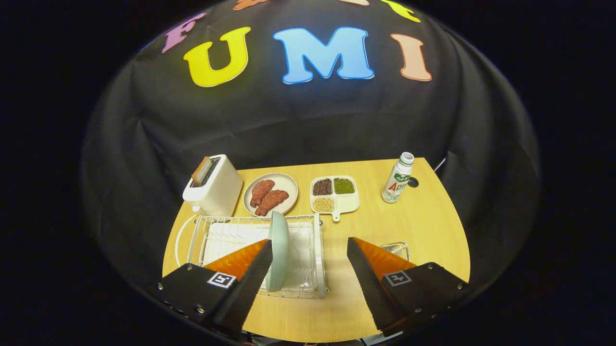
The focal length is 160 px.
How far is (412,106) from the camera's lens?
508 millimetres

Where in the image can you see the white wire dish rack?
(308, 223)

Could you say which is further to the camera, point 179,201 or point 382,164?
point 179,201

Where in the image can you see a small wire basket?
(397, 249)

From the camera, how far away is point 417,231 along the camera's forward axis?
0.370 meters

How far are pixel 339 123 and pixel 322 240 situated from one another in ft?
1.644

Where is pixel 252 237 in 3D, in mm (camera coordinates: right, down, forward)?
(-174, 196, 413)

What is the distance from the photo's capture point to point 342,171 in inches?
23.76

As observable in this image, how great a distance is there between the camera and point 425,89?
1.400ft

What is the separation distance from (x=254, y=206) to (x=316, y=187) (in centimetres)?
22.5

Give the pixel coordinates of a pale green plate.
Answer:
(279,250)

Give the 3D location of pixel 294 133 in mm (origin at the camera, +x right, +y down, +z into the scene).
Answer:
(-72, -217, 631)

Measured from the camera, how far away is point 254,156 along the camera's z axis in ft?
2.295

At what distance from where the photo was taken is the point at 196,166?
2.265 feet

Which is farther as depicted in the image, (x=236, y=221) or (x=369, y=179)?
(x=369, y=179)

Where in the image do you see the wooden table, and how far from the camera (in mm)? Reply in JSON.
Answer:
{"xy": [423, 226], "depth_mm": 377}

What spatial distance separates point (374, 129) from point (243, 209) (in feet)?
2.094

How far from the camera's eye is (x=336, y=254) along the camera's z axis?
36.6 centimetres

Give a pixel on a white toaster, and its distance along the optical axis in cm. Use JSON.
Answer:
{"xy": [214, 185], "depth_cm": 41.6}

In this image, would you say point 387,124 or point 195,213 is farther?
point 387,124

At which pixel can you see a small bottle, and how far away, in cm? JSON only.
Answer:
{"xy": [397, 178], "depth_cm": 37.7}

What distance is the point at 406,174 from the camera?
0.360 m

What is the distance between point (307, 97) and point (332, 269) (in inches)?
25.11
